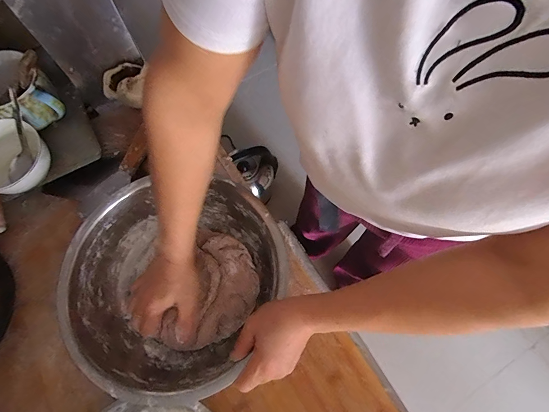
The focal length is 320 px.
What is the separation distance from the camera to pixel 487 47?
0.173m

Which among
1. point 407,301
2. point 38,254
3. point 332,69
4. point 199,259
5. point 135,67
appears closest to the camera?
point 332,69

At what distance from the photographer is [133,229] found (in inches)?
20.17

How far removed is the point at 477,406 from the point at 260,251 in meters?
1.131

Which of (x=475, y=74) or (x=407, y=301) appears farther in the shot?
(x=407, y=301)

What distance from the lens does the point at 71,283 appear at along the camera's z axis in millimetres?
425

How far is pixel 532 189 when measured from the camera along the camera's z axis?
190 millimetres

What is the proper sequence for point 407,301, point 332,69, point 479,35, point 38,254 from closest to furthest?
point 479,35
point 332,69
point 407,301
point 38,254

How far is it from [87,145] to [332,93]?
490 millimetres

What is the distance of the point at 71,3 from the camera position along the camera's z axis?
0.490 metres

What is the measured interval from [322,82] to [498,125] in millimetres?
108

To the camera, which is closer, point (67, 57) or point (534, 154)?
point (534, 154)

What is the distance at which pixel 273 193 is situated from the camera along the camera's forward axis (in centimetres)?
124.5

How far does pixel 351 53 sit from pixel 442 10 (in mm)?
53

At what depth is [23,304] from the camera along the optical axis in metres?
0.492

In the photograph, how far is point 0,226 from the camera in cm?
49.4

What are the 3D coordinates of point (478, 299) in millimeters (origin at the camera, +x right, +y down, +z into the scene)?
(168, 78, 272)

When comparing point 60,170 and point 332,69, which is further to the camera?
point 60,170

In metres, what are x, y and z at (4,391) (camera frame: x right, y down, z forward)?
(-0.385, 0.263, 0.447)

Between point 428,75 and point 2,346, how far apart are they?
24.59 inches

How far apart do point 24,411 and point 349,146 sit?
22.16 inches

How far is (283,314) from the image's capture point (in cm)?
37.2

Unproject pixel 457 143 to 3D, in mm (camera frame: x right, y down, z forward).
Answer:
(115, -39, 206)
